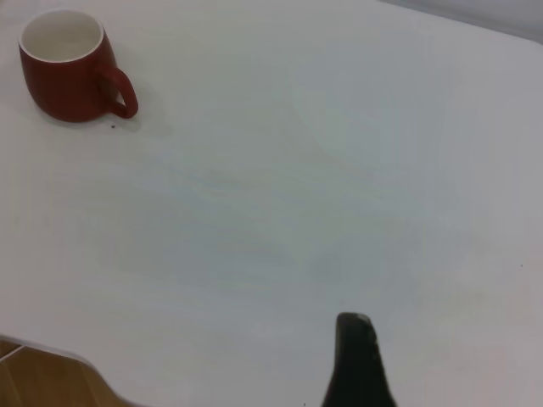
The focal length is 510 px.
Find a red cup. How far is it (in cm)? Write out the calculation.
Location: (69, 80)
Edge pixels: (30, 93), (112, 52)
Size in pixels = √((112 - 30)² + (93 - 52)²) = 92 px
Real size ≈ 9.5 cm
Depth = focal length · real size / size in pixels = 510 · 9.5 / 92 = 52.7 cm
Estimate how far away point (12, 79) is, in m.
0.592
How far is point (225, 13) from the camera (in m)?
0.680
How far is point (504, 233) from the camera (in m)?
0.544
